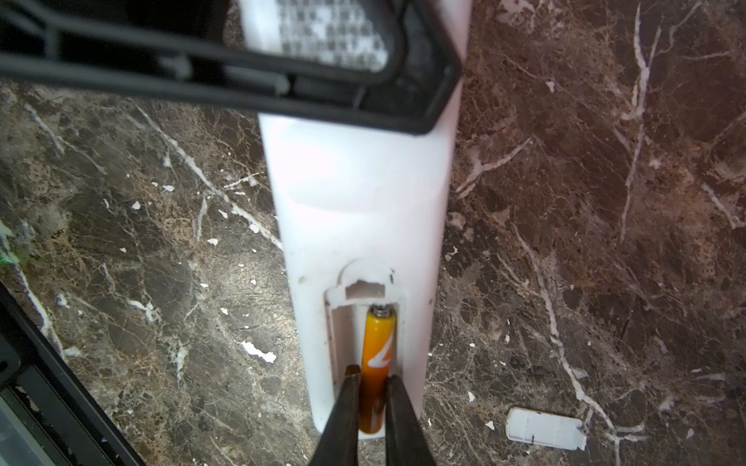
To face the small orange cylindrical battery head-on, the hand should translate 0 cm to the right and 3 cm up.
